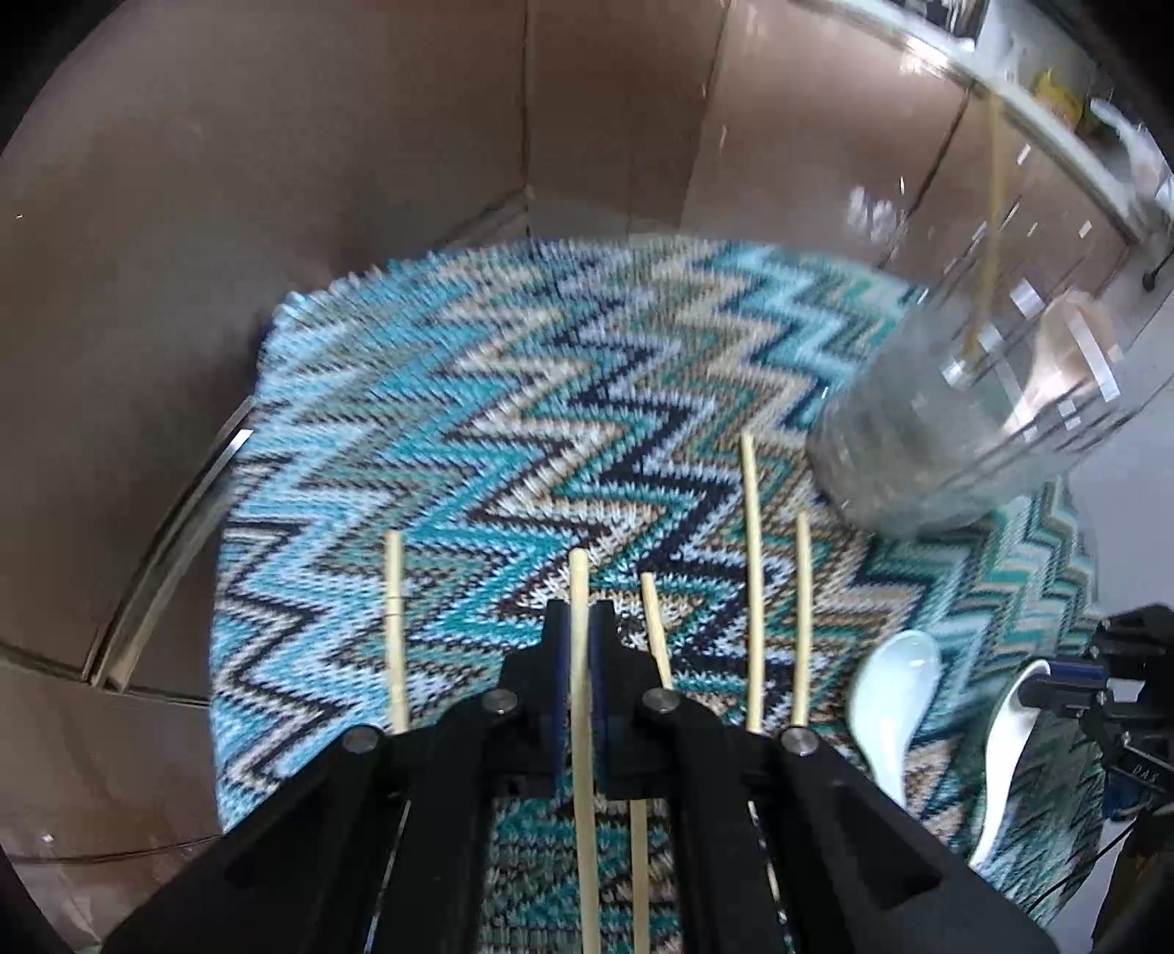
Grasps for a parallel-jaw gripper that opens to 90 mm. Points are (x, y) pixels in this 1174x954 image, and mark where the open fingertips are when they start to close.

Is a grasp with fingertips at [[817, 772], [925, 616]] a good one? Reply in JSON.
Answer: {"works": true}

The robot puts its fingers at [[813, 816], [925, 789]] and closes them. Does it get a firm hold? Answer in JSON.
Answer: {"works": false, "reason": "slips"}

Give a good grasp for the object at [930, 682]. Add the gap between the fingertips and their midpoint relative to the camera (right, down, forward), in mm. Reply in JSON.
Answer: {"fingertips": [[802, 689], [944, 694]], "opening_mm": 85, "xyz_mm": [124, 82, 141]}

